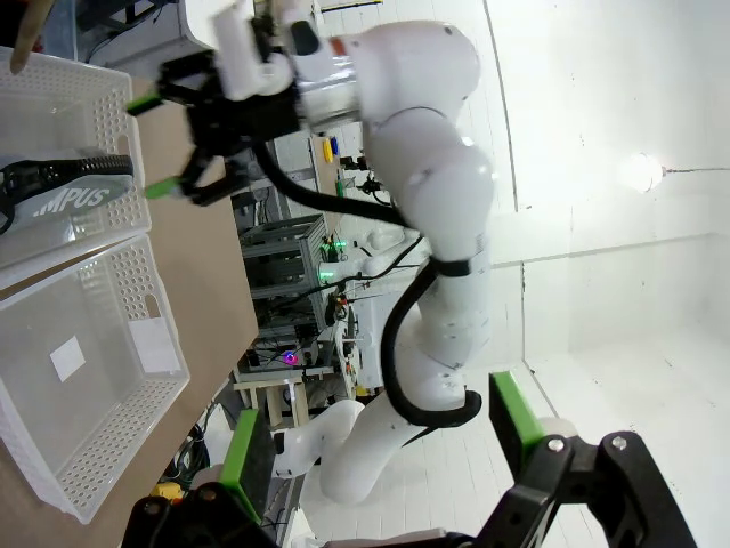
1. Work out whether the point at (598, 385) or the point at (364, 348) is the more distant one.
the point at (598, 385)
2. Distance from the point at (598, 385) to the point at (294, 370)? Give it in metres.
about 2.91 m
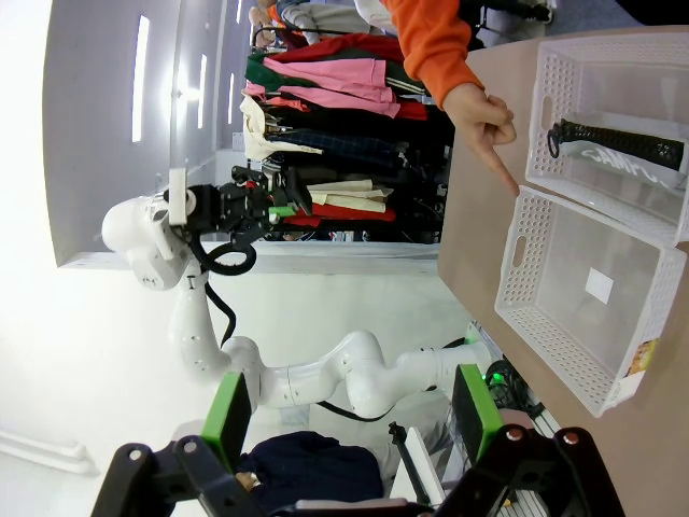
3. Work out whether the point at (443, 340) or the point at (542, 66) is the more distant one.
the point at (443, 340)
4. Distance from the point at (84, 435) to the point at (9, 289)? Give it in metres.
about 1.11 m
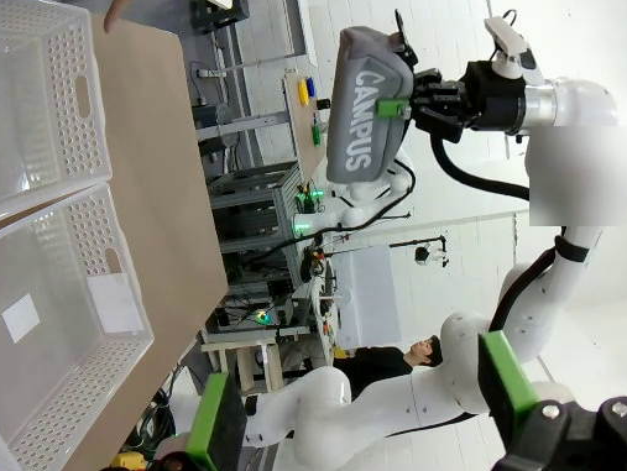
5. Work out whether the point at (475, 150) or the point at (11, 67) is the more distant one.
the point at (475, 150)
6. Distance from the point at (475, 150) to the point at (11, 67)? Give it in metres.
about 4.00 m
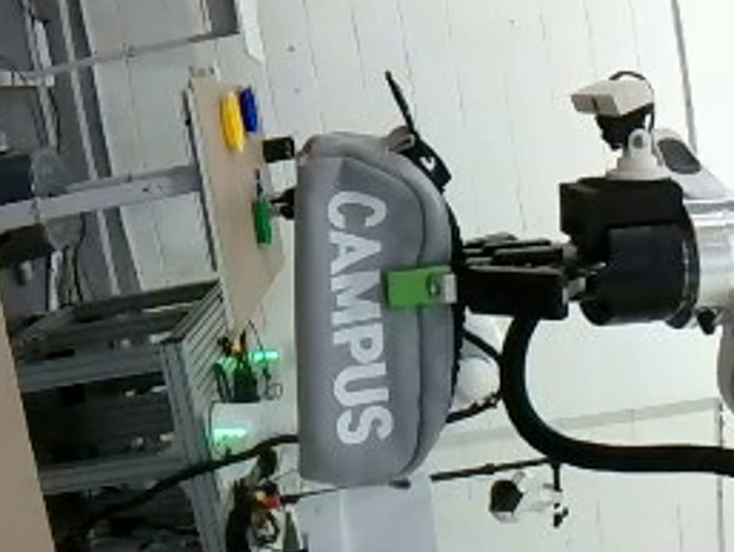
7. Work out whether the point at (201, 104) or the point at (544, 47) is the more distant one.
the point at (544, 47)
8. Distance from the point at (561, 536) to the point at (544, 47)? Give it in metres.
about 1.97 m
